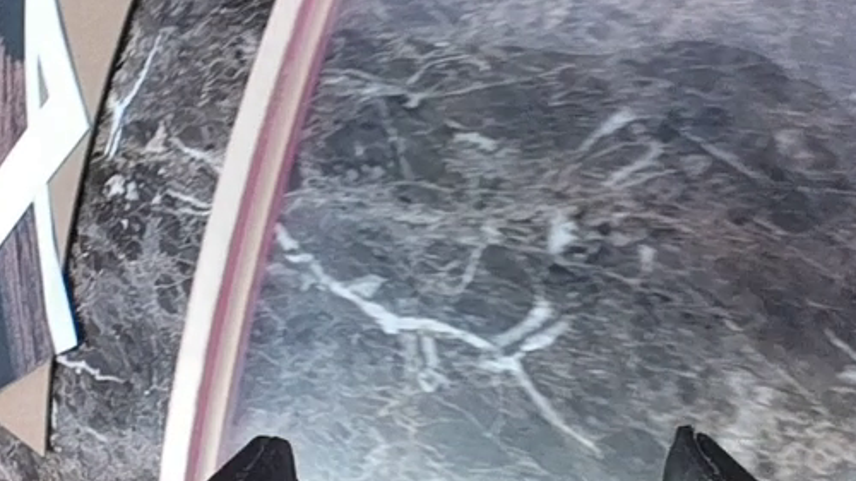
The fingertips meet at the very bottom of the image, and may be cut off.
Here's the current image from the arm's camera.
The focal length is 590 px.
Question: Hey, is the pane seen at x=639, y=178 within 250 mm of your fingertips right now? Reply YES or NO.
Answer: YES

